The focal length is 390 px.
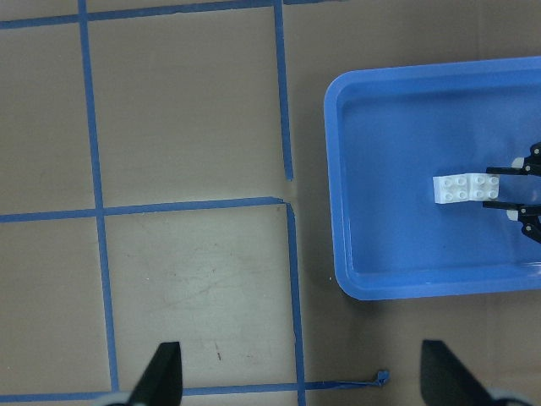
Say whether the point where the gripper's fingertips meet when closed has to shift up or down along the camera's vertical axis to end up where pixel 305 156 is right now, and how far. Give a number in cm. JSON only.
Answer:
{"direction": "up", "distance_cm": 11.8}

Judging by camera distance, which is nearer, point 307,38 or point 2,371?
point 307,38

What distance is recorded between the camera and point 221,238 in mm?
496

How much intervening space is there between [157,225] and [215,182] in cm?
9.2

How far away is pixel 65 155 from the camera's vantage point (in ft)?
1.625

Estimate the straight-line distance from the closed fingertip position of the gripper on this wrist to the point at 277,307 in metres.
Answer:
0.346

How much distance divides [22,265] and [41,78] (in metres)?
0.240

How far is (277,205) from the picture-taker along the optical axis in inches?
19.32

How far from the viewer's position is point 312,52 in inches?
18.82

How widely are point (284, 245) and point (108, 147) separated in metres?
0.253

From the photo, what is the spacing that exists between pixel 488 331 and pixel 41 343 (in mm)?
574

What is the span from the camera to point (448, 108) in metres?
0.475

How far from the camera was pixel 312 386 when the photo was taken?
503mm

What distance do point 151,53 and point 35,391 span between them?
465 mm

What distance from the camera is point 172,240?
498 millimetres

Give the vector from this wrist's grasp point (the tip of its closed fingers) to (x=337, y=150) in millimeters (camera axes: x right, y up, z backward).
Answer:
(62, 120, -292)

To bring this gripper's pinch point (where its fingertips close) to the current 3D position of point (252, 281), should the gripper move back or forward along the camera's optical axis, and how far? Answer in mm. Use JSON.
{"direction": "forward", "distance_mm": 338}

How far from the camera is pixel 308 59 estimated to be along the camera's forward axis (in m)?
0.479

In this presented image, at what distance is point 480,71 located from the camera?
1.432ft

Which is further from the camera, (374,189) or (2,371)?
(2,371)

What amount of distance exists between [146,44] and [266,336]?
1.297 feet

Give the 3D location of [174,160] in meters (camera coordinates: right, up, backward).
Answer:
(-0.123, 0.056, -0.492)

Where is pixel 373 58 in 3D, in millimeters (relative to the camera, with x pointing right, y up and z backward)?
(122, 177, -476)

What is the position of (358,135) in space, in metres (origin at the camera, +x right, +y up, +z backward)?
(0.105, 0.084, -0.480)
